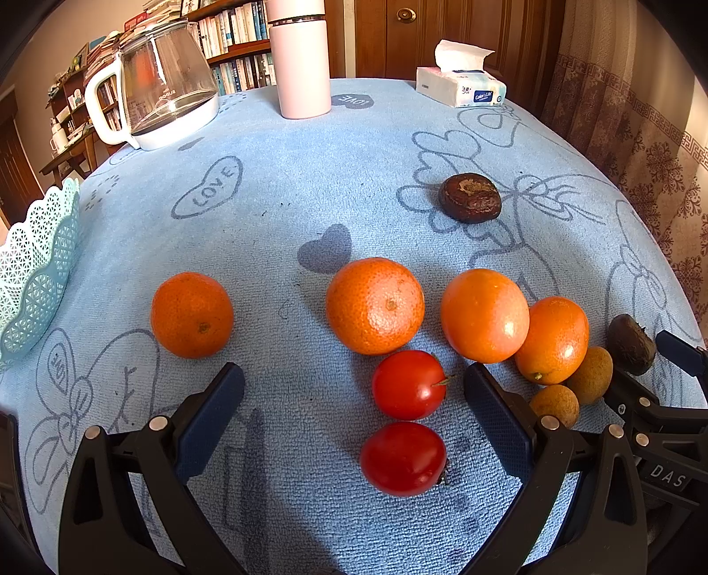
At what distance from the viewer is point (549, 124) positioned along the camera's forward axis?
632mm

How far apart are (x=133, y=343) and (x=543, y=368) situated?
202mm

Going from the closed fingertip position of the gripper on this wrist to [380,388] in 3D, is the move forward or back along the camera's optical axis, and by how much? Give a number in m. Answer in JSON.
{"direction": "back", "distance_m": 0.040}

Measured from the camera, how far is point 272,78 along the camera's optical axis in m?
0.813

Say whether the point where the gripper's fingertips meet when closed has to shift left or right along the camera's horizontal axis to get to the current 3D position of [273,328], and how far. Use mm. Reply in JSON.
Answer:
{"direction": "left", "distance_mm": 36}

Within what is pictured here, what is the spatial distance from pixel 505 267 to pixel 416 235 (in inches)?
2.23

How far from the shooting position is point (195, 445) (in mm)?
62

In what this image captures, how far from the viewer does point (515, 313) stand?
88 millimetres

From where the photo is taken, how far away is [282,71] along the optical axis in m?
0.223

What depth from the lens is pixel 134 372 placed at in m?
0.104

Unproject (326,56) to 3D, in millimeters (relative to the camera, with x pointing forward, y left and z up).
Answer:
(223, 28, 264)

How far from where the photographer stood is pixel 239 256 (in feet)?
0.484

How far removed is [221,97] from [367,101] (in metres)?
0.277

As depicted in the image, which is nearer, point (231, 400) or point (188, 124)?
point (231, 400)

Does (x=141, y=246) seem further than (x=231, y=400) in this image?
Yes

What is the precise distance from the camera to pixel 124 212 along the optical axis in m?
0.181

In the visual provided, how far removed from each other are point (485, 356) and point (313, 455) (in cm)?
7.4

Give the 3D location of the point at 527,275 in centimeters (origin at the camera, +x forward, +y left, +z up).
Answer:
(13.7, -10.4, 0.8)

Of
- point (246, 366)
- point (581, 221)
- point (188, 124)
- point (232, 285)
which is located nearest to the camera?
point (246, 366)

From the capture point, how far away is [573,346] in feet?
0.276

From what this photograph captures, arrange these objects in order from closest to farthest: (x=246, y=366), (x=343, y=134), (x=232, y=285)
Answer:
(x=246, y=366) → (x=232, y=285) → (x=343, y=134)

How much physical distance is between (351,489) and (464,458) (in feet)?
0.150

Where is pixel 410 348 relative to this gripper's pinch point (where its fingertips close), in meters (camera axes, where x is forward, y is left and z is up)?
(-0.015, -0.026, 0.009)

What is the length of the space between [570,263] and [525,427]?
14.1cm

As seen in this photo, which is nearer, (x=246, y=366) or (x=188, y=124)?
(x=246, y=366)

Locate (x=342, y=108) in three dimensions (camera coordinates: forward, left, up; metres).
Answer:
(0.282, 0.011, 0.224)

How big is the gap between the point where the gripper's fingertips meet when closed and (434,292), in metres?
0.053
